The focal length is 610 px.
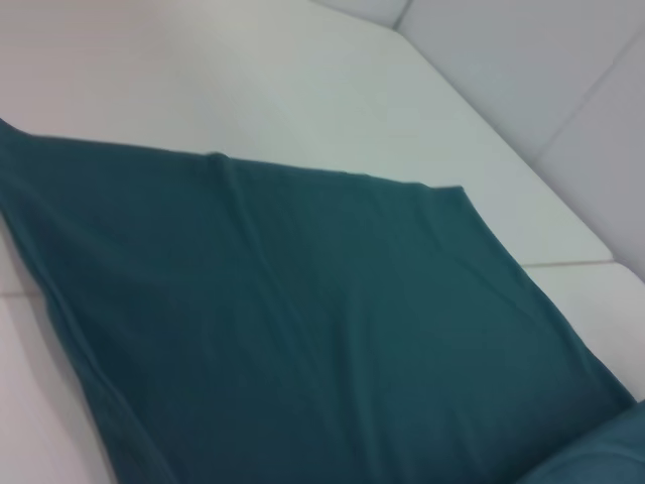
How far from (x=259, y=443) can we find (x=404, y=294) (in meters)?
0.228

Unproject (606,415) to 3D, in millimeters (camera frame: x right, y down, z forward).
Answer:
(257, 151, 549)

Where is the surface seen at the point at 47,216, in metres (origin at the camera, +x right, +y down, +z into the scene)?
(-0.172, -0.019, 0.397)

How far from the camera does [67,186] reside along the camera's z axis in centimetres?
42.6

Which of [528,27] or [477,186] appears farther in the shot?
[528,27]

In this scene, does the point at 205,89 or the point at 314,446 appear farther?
the point at 205,89

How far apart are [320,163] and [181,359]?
1.059 ft

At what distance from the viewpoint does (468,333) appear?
0.545 meters

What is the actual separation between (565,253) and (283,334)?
0.506 meters

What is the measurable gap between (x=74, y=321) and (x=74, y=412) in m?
0.058

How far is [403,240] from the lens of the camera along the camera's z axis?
609 mm

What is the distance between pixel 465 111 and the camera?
1028mm

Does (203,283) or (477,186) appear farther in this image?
(477,186)

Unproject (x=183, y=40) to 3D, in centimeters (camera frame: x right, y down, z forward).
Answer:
(-14.7, -22.9, 69.0)

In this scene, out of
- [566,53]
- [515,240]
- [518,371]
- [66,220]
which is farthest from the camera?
[566,53]

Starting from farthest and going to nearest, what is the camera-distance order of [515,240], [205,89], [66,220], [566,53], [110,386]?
[566,53], [515,240], [205,89], [66,220], [110,386]

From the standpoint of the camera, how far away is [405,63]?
3.464ft

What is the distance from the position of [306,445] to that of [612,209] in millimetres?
705

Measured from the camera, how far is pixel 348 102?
0.801 metres

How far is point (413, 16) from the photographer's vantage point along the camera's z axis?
1.150 meters

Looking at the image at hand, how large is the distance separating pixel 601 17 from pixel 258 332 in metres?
0.768

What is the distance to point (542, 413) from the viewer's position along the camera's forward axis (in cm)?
51.2

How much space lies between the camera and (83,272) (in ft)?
1.244
